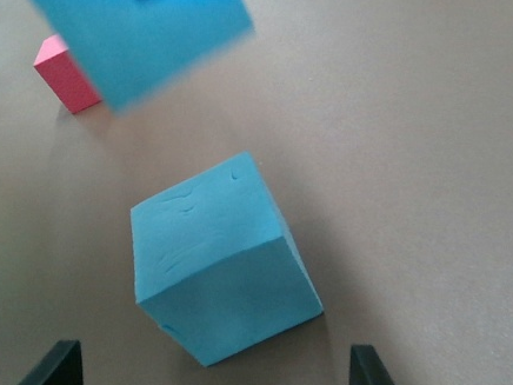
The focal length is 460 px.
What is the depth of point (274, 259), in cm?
17.9
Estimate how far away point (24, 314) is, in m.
0.286
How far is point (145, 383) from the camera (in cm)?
22.0
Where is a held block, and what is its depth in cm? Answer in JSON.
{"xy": [125, 4], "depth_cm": 13.5}
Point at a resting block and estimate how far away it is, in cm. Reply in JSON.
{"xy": [218, 257], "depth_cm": 17.5}
